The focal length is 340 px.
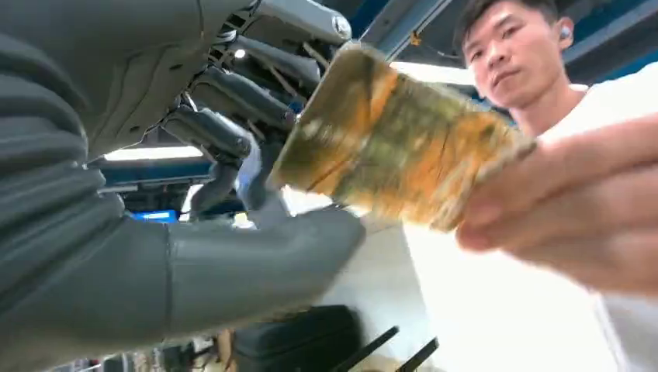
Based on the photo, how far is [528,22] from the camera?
48.8 centimetres

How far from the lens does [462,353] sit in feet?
0.91

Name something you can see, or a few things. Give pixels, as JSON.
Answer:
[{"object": "card", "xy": [392, 148]}]

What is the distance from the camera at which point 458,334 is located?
28.0 cm

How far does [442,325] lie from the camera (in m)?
0.28
